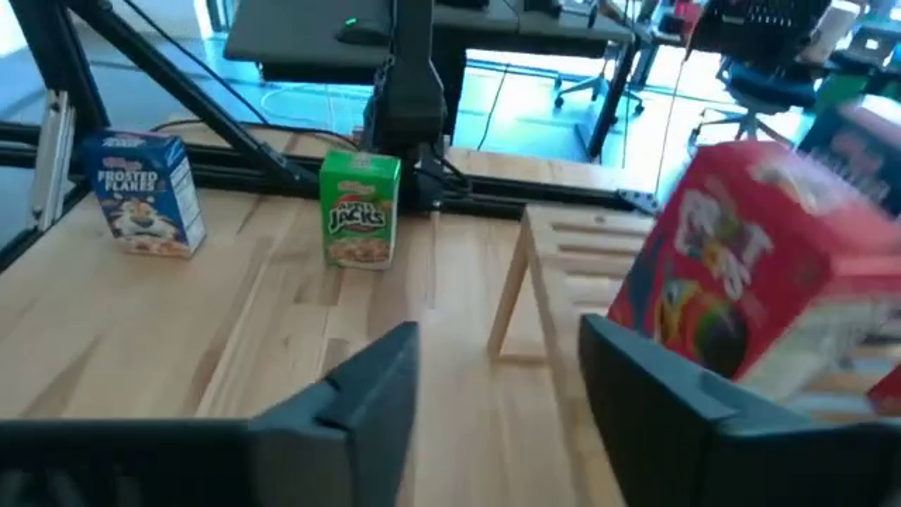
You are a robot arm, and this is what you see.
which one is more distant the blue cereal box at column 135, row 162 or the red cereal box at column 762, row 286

blue cereal box

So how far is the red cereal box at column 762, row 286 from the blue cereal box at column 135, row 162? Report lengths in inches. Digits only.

18.9

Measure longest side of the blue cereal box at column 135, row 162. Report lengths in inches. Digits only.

4.9

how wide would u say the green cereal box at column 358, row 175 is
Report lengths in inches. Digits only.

2.9

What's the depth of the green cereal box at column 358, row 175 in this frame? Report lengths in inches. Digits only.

17.1

